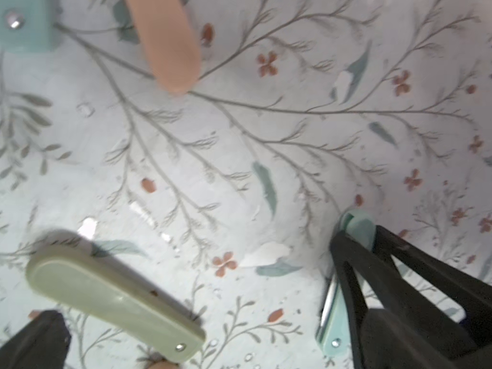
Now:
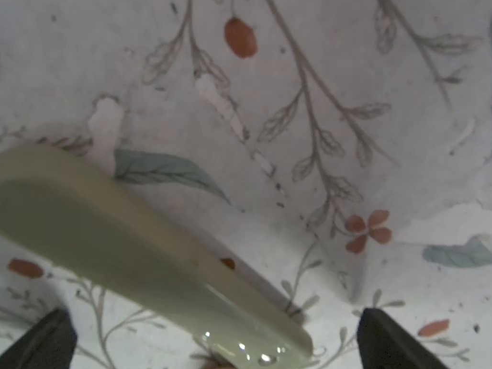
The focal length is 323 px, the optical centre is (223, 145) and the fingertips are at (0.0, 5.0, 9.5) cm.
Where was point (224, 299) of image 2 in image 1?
[152, 312]
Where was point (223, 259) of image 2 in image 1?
[151, 291]
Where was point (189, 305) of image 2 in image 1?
[134, 318]
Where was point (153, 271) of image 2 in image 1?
[114, 302]
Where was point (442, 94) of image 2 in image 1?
[241, 195]
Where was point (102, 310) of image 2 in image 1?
[82, 336]
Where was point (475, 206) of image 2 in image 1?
[273, 243]
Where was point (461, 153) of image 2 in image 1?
[258, 219]
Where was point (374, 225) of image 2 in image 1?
[226, 260]
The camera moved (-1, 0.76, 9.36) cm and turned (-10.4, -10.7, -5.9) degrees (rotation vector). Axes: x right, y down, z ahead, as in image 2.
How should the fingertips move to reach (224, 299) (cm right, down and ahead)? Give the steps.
Match in image 1: (152, 312)
Lens distortion: small, but non-square pixels can throw off triangulation
Depth by eye ~ 8.3 cm
Right of the camera ~ 0.0 cm
Down from the camera ~ 3.7 cm
Offset = (right, down, depth) - fingertips = (0.0, 3.7, 8.3) - (0.0, 5.0, 9.5) = (0.0, -1.3, -1.2) cm
Between the fingers? maybe
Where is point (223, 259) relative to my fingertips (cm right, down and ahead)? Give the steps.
Match in image 1: (151, 291)
Lens distortion: small, but non-square pixels can throw off triangulation
Depth by eye ~ 8.8 cm
Right of the camera ~ 0.0 cm
Down from the camera ~ 2.9 cm
Offset = (right, down, depth) - fingertips = (0.0, 2.9, 8.8) - (0.0, 5.0, 9.5) = (0.0, -2.1, -0.7) cm
Between the fingers? no
